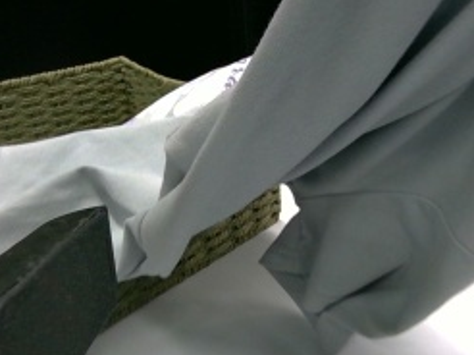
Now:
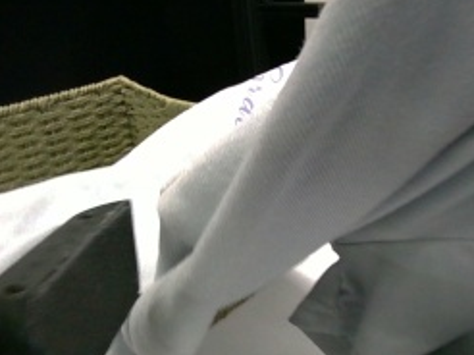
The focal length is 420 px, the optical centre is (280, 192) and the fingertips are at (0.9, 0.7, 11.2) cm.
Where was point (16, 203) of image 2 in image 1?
[43, 151]
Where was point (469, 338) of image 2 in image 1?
[395, 273]
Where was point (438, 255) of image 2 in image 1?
[369, 205]
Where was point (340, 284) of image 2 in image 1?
[300, 231]
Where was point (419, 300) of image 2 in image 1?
[357, 236]
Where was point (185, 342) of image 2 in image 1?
[177, 245]
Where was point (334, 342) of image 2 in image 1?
[294, 278]
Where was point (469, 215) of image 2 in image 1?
[390, 171]
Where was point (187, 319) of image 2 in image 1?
[179, 227]
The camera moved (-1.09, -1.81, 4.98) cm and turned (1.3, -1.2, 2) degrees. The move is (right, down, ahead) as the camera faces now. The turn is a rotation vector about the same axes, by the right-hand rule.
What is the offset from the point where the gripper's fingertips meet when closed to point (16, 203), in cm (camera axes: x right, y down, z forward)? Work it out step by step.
In image 1: (43, 151)
Lens distortion: small
With the camera's turn undone = (43, 151) rotated by (-1.3, 1.2, -2) degrees = (54, 169)
Shift in x = 54 - 16 = 38 px
Pixels from centre = 54 - 280 = -226 px
Depth = (focal length * move right - pixels from centre * move ahead) / shift = (420 * (-1.09) - (-226) * 4.98) / 38 = (-457.8 - (-1125.48)) / 38 = 667.68 / 38 = 17.6 cm
Right of the camera = (x - centre x) * depth / focal length = (16 - 280) * 17.6 / 420 = -11.1 cm
Down from the camera = (y - centre y) * depth / focal length = (203 - 192) * 17.6 / 420 = 0.5 cm
From the fingertips = (right, down, depth) - fingertips = (-11.1, 0.5, 17.6) - (0.9, 0.7, 11.2) = (-12.0, -0.2, 6.4) cm
If I closed now, would that point be between the fingertips? no
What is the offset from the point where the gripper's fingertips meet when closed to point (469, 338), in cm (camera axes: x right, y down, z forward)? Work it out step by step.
In image 1: (395, 273)
Lens distortion: small
With the camera's turn undone = (395, 273) rotated by (-1.3, 1.2, -2) degrees = (408, 279)
Shift in x = 408 - 469 = -61 px
Pixels from centre = 408 - 280 = 128 px
Depth = (focal length * move right - pixels from centre * move ahead) / shift = (420 * (-1.09) - 128 * 4.98) / (-61) = (-457.8 - 637.44) / (-61) = -1095.24 / (-61) = 18.0 cm
Right of the camera = (x - centre x) * depth / focal length = (469 - 280) * 18.0 / 420 = 8.1 cm
Down from the camera = (y - centre y) * depth / focal length = (338 - 192) * 18.0 / 420 = 6.3 cm
From the fingertips = (right, down, depth) - fingertips = (8.1, 6.3, 18.0) - (0.9, 0.7, 11.2) = (7.2, 5.6, 6.8) cm
If I closed now, would that point be between the fingertips? no
